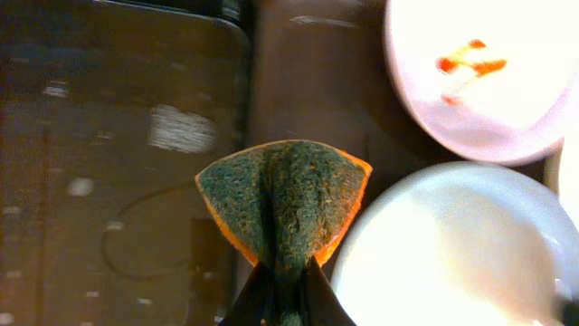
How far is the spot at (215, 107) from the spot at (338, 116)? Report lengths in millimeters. My estimate is 89 millimeters.
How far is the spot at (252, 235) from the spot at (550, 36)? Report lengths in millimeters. My estimate is 298 millimeters.
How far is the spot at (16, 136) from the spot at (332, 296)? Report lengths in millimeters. My estimate is 213 millimeters.
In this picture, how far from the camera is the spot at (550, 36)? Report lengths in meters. Around 0.238 meters.
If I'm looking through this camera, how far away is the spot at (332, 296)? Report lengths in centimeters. 6.5 centimeters, roughly.
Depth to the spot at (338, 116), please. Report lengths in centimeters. Roughly 21.9 centimeters.
